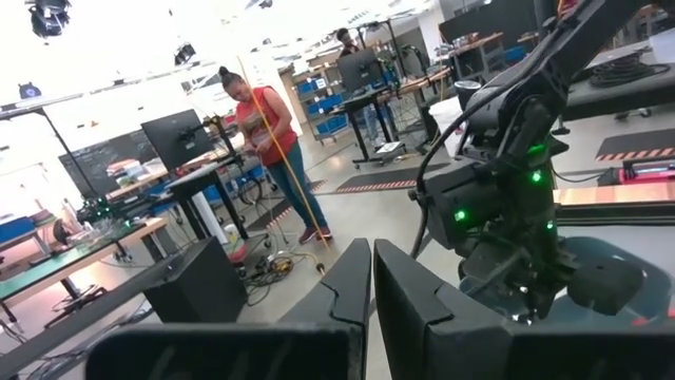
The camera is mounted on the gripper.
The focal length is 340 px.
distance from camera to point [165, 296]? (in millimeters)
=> 1968 millimeters.
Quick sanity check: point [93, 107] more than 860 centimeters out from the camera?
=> No.
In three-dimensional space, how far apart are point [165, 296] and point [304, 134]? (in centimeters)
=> 434.4 centimeters.
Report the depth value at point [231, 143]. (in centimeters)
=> 311.7 centimeters.
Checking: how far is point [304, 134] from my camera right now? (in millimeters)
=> 5981 millimeters.
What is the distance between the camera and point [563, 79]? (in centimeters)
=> 30.5 centimeters.
